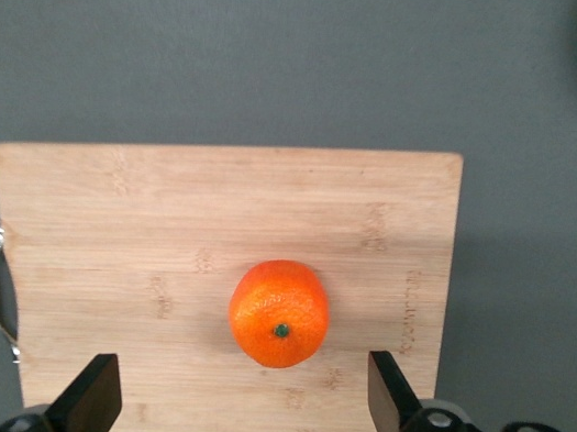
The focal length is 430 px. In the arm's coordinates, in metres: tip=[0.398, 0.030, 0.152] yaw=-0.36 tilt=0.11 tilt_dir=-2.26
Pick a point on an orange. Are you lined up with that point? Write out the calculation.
Orange: at (277, 312)
Going straight down, the gripper lands at: (262, 283)
Gap right in the image: about 0.010 m
Gap up in the image: about -0.015 m
Image right, in the arm's axes = (cos(yaw), sin(yaw)) = (cos(-0.36), sin(-0.36)) = (0.936, -0.352)
Image up, in the arm's axes = (-sin(yaw), cos(yaw)) = (0.352, 0.936)
Move = gap right * image right + gap up * image up = 0.010 * (0.936, -0.352) + (-0.015) * (0.352, 0.936) = (0.004, -0.018) m
Goal = tip + move = (0.398, 0.030) + (0.004, -0.018) = (0.402, 0.012) m
Distance to move = sqrt(0.004^2 + (-0.018)^2) = 0.018 m
Lined up (within 0.02 m)? 0.018 < 0.02, so yes
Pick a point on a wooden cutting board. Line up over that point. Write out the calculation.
Wooden cutting board: at (133, 241)
Going straight down, the gripper lands at: (262, 283)
Gap right in the image: about -0.097 m
Gap up in the image: about 0.019 m
Image right, in the arm's axes = (cos(yaw), sin(yaw)) = (cos(-0.36), sin(-0.36)) = (0.936, -0.352)
Image up, in the arm's axes = (-sin(yaw), cos(yaw)) = (0.352, 0.936)
Move = gap right * image right + gap up * image up = -0.097 * (0.936, -0.352) + 0.019 * (0.352, 0.936) = (-0.084, 0.052) m
Goal = tip + move = (0.398, 0.030) + (-0.084, 0.052) = (0.314, 0.082) m
Distance to move = sqrt((-0.084)^2 + 0.052^2) = 0.099 m
Already lined up (within 0.02 m)? 0.099 >= 0.02, so no
